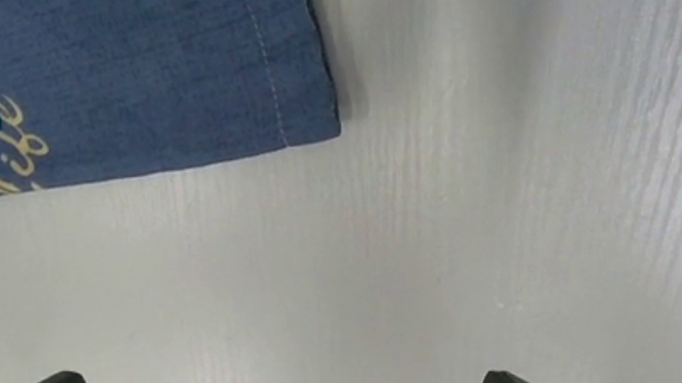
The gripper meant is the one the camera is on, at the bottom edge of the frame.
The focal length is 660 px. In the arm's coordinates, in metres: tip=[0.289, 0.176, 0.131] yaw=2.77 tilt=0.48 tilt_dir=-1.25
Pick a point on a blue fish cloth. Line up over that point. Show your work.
Blue fish cloth: pixel (135, 10)
Going straight down, the gripper lands at: (385, 199)
Gap right in the picture ≈ -0.093 m
Gap up in the picture ≈ 0.062 m
Picture right, in the arm's axes = (cos(yaw), sin(yaw)) = (cos(2.77), sin(2.77)) = (-0.932, 0.363)
Picture up, in the arm's axes = (-sin(yaw), cos(yaw)) = (-0.363, -0.932)
Move = gap right * picture right + gap up * picture up = -0.093 * (-0.932, 0.363) + 0.062 * (-0.363, -0.932) = (0.064, -0.092) m
Target = tip + move = (0.289, 0.176) + (0.064, -0.092) = (0.353, 0.084) m
Length of the move = sqrt(0.064^2 + (-0.092)^2) = 0.112 m
Lined up before moving (within 0.02 m)? 0.112 >= 0.02, so no
